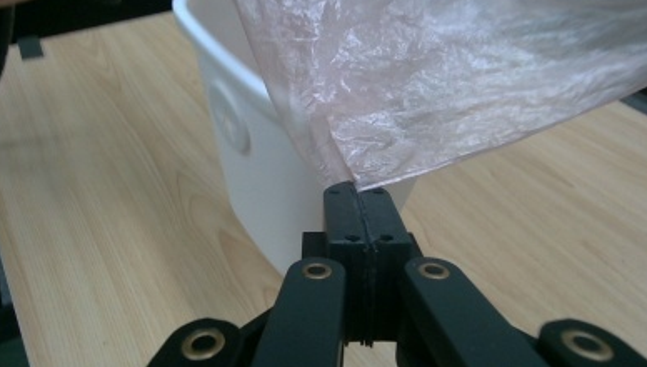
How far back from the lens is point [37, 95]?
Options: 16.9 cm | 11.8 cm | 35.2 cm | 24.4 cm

35.2 cm

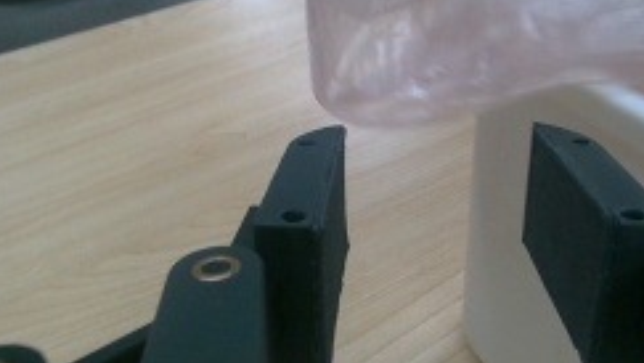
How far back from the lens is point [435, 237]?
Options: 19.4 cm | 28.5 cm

28.5 cm

